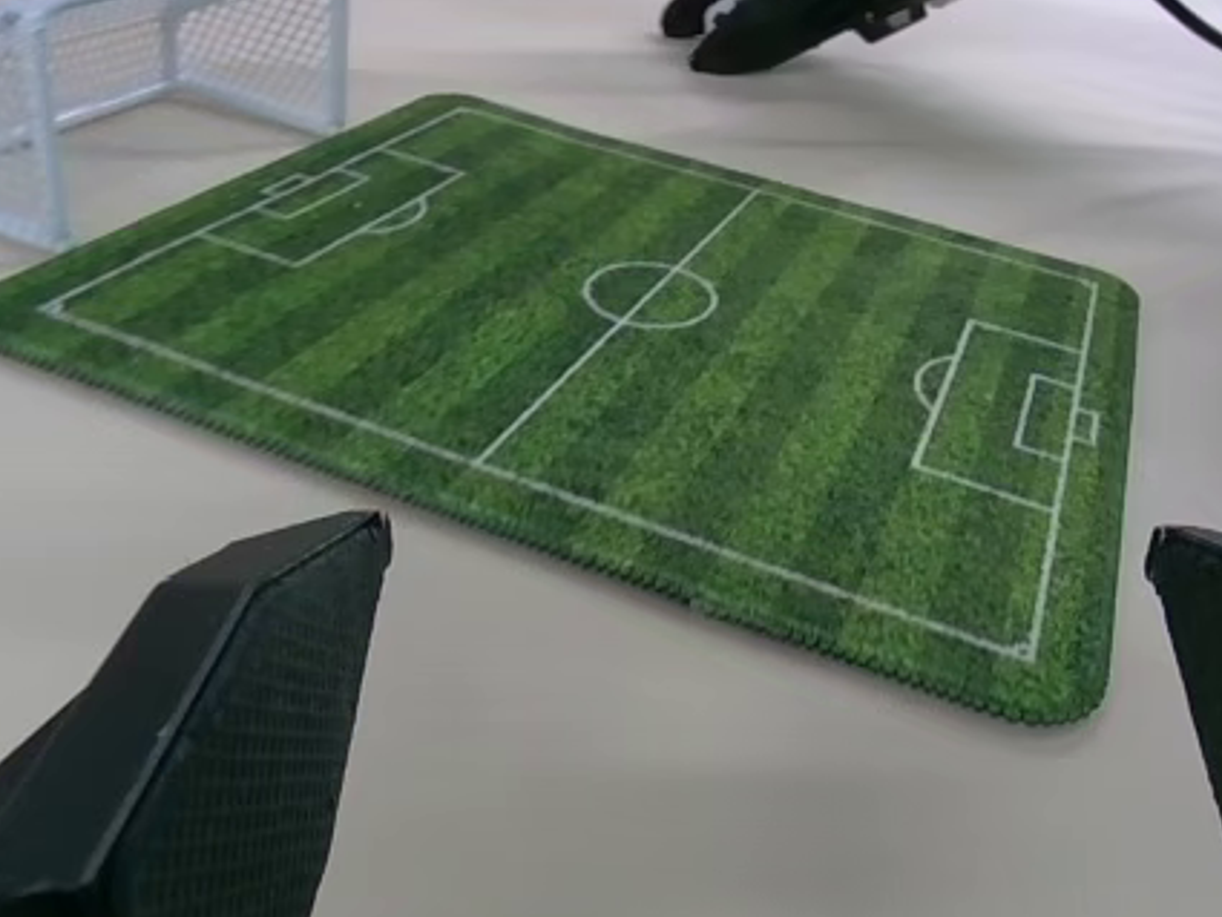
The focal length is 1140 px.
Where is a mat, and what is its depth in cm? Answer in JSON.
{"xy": [636, 355], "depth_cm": 25.3}
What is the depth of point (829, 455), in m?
0.233
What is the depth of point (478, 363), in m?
0.241
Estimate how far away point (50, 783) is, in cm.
6.0
